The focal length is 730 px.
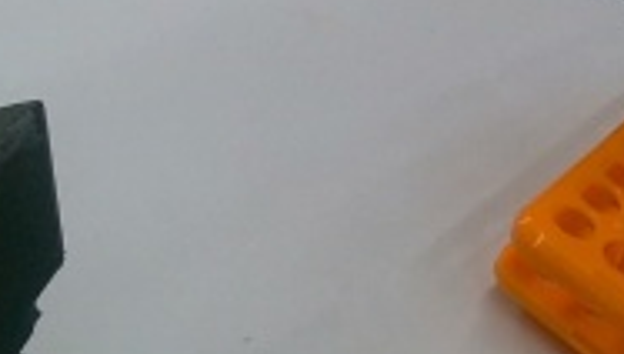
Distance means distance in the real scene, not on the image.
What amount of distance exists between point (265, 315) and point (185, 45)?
0.590 ft

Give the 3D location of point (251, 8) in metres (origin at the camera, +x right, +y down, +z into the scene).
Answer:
(-0.037, -0.104, 0.440)

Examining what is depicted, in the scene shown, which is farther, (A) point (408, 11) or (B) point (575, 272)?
(A) point (408, 11)

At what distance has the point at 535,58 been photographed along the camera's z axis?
456mm

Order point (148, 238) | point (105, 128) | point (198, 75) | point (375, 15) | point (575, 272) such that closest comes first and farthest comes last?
point (575, 272), point (148, 238), point (105, 128), point (198, 75), point (375, 15)

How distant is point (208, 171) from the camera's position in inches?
13.05

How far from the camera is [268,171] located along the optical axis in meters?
0.339

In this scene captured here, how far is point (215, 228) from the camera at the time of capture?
30.7 cm

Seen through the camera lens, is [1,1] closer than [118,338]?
No

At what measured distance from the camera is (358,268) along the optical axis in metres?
0.305

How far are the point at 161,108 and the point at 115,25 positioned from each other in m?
0.075

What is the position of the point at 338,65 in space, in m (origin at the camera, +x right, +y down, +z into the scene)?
(0.016, -0.065, 0.413)

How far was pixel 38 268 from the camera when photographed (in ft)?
0.281

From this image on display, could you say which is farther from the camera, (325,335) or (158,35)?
(158,35)

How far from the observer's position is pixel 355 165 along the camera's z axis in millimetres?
352

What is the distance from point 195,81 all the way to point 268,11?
0.295ft

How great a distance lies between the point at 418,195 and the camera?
1.128 feet

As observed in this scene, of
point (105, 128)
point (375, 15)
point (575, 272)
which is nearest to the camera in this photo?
point (575, 272)

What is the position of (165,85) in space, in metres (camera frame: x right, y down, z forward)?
(-0.075, -0.047, 0.371)

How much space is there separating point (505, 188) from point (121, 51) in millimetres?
212

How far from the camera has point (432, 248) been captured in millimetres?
320

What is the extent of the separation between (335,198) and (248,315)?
7.6cm

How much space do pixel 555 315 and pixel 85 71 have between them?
0.249 meters
